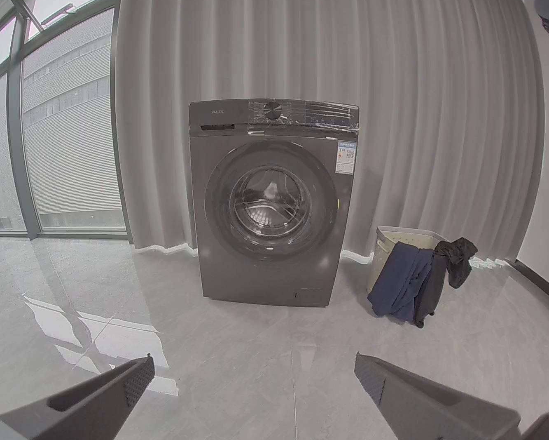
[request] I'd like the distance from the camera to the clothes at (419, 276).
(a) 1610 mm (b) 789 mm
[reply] b
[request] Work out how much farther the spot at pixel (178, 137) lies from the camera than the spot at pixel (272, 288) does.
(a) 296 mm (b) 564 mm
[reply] a
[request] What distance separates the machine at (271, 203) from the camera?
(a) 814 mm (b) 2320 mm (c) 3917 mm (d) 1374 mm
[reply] a
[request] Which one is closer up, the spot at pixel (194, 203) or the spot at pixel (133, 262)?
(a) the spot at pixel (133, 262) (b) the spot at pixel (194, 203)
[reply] b
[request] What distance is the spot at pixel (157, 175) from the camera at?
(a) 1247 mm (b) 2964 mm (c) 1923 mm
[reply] a
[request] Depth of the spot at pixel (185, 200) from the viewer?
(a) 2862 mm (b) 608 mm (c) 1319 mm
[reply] c
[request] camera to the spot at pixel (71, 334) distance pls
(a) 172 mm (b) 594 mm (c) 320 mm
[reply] b
